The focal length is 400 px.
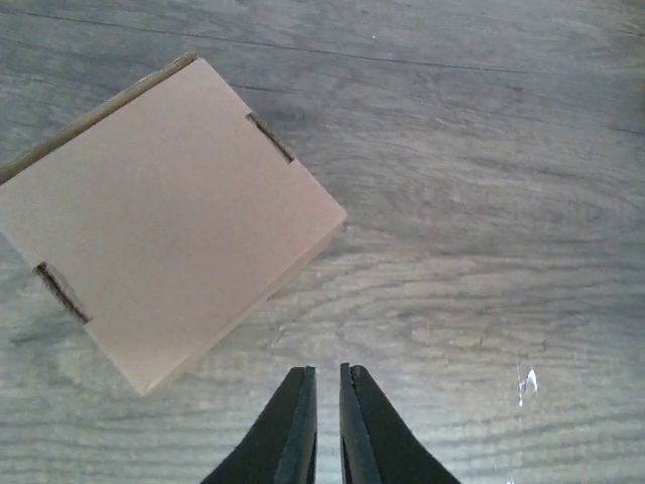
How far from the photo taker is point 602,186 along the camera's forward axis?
0.286 metres

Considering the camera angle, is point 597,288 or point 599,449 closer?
point 599,449

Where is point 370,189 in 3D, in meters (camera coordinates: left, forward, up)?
(-0.028, 0.252, 0.036)

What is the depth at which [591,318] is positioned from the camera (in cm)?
26.4

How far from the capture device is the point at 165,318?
15.2 cm

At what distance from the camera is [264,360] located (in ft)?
0.725

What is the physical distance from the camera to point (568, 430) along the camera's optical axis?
246 millimetres

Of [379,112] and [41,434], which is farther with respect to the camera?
[379,112]

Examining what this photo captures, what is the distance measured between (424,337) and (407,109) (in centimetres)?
15.1

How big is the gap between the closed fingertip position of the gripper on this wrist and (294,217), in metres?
0.089

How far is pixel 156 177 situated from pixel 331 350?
133 millimetres

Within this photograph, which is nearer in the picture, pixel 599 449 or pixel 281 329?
pixel 281 329

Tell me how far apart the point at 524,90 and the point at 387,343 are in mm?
212

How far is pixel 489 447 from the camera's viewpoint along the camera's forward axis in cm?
23.5

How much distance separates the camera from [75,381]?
0.662 feet

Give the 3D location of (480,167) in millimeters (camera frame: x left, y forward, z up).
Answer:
(-105, 270, 53)

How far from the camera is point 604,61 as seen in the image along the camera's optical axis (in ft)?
1.015

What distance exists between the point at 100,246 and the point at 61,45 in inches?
6.30

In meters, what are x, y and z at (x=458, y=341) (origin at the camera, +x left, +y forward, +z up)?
(-0.081, 0.244, -0.059)

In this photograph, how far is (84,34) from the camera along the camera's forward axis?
0.777ft

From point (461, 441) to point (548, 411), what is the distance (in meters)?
0.063

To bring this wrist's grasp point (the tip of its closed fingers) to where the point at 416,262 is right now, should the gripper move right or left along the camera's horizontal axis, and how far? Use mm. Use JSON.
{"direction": "right", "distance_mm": 56}

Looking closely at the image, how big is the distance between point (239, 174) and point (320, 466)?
0.533ft

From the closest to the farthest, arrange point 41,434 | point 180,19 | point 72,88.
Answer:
point 41,434
point 72,88
point 180,19

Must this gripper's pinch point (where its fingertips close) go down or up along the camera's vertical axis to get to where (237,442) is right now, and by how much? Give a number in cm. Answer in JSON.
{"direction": "down", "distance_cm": 7.1}

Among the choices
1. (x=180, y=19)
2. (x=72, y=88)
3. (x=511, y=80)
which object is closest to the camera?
(x=72, y=88)

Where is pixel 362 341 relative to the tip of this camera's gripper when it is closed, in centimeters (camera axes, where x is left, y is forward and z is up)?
(-2.0, 13.8, -2.2)
